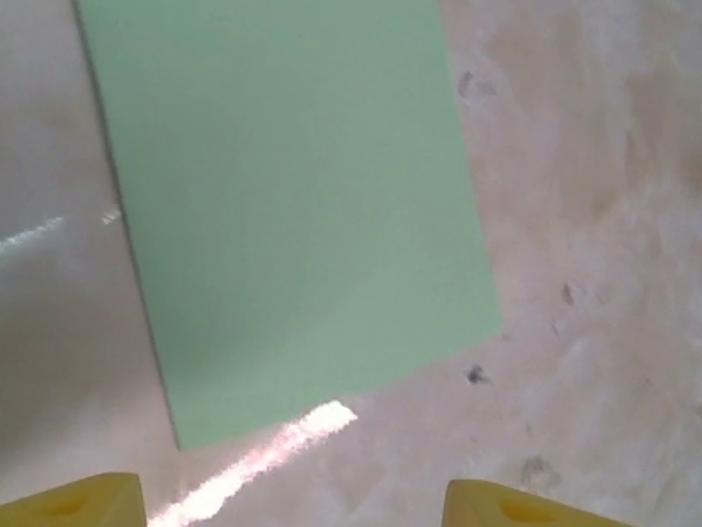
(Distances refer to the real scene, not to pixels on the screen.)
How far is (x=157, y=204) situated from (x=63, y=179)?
0.063 ft

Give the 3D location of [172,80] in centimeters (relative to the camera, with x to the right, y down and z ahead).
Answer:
(-3.7, -3.8, 13.6)

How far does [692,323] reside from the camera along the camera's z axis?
254 mm

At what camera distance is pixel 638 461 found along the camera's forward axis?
234mm

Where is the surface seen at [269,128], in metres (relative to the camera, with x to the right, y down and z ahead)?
(-0.018, -0.030, 0.150)

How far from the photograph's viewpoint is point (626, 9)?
23.0 centimetres

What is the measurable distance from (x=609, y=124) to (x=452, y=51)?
0.071 metres

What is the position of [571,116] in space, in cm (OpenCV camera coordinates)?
(6.8, -4.5, 21.3)

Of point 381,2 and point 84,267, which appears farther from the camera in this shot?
point 381,2

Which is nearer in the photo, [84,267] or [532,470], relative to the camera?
[84,267]

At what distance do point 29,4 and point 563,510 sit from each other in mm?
121

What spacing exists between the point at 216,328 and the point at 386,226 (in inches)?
2.05

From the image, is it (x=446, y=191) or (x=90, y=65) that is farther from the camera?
(x=446, y=191)

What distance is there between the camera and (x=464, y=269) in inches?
7.32

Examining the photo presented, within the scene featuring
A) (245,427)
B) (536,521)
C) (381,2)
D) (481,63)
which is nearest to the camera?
(536,521)

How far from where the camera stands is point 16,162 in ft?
0.387

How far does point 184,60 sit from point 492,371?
0.385 ft

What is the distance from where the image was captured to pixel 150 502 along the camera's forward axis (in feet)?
0.441

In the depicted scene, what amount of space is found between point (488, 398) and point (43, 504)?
0.138 metres

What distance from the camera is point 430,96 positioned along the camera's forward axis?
0.179m

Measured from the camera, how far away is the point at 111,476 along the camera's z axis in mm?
84

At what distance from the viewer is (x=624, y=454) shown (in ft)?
0.754

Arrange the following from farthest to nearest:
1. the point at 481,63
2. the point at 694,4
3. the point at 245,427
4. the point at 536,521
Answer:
the point at 694,4 > the point at 481,63 > the point at 245,427 > the point at 536,521
